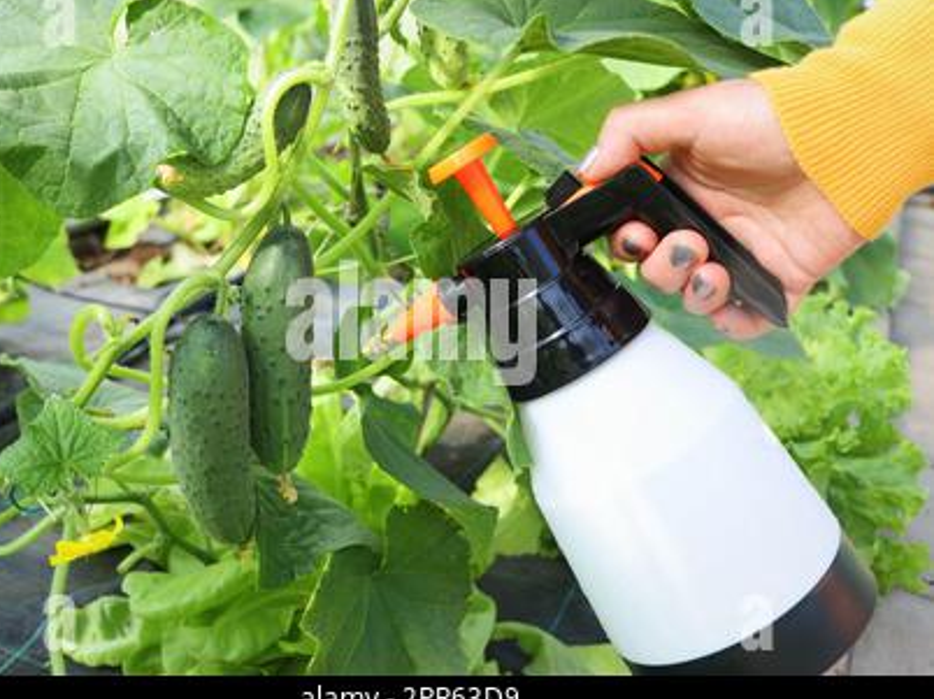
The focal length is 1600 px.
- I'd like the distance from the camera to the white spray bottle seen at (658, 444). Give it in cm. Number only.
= 71.2
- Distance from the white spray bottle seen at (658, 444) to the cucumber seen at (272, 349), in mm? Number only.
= 177
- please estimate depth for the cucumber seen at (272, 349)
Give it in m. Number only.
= 0.715
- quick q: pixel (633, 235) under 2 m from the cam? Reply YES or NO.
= YES
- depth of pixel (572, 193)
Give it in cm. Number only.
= 74.7
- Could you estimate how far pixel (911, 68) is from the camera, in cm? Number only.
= 78.9
